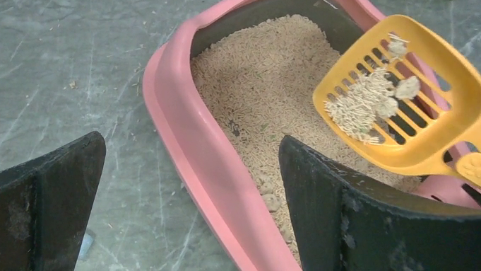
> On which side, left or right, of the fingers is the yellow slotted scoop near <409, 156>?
Looks like right.
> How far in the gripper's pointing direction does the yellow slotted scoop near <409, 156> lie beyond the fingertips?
Close to 5 cm.
